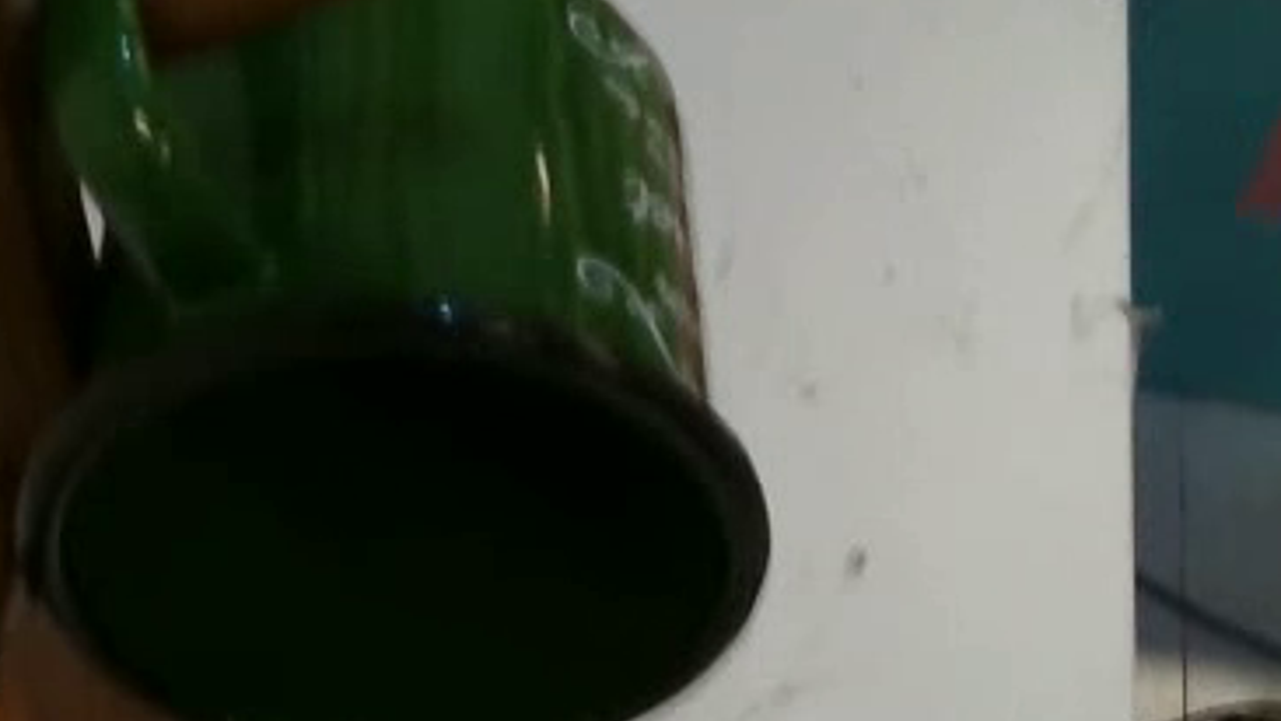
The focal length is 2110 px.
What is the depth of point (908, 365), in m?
0.55
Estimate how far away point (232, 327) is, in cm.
22.8
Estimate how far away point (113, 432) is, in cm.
24.2
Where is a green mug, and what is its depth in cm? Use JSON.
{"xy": [397, 495], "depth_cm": 29.1}
